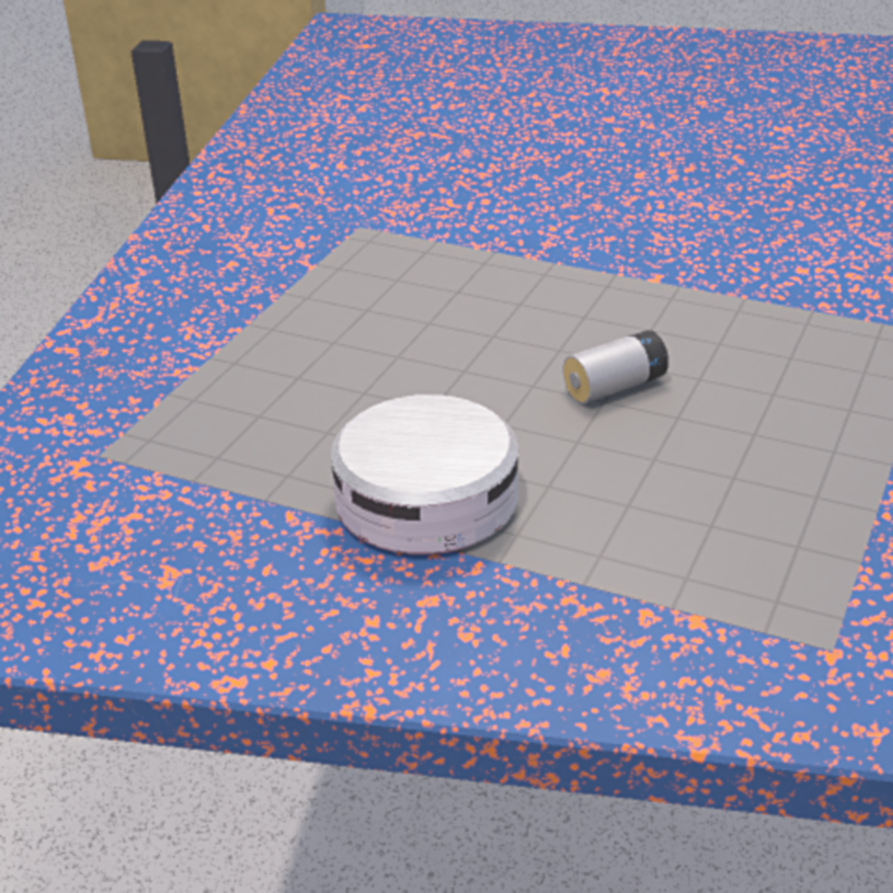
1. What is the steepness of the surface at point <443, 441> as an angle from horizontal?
0 deg.
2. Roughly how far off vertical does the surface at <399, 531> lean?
0 deg.
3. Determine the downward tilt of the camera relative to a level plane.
35 deg.
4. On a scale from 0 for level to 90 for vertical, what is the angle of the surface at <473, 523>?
90 deg.
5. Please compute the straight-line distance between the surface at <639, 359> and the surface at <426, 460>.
151 mm.
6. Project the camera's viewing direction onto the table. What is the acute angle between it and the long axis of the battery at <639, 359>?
62 deg.
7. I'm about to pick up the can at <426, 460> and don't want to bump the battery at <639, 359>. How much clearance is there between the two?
67 mm.
